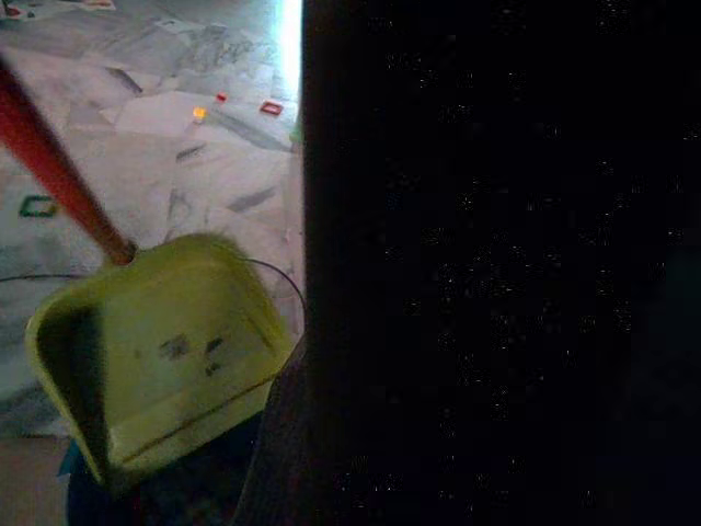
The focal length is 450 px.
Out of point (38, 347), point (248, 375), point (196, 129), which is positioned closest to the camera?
point (38, 347)

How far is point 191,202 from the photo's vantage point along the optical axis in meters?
1.214

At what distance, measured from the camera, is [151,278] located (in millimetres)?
509

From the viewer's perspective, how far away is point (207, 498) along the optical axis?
71.4 centimetres

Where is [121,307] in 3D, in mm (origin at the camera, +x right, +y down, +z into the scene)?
(-255, 55, 506)

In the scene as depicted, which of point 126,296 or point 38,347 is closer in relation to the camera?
point 38,347

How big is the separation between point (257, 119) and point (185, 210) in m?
0.537

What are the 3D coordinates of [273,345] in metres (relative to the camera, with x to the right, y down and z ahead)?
(-0.095, 0.113, 0.581)

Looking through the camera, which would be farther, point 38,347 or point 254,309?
point 254,309

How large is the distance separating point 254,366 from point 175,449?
13.4 centimetres

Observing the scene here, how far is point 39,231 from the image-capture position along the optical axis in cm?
105.1

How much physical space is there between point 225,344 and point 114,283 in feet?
0.511

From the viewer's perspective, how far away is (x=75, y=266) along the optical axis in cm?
100.0

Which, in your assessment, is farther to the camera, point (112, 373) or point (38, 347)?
point (112, 373)

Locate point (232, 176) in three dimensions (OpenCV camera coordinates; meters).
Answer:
(-0.336, -0.241, 1.322)

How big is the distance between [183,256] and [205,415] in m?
0.206

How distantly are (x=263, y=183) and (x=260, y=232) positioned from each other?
214mm

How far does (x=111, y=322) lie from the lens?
0.507 metres

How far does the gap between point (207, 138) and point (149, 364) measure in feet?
3.444

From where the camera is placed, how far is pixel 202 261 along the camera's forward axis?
1.728ft

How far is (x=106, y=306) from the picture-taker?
1.634ft

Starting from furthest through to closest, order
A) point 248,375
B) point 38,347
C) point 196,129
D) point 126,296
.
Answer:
point 196,129 > point 248,375 > point 126,296 > point 38,347

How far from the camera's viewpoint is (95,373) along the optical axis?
0.514 meters
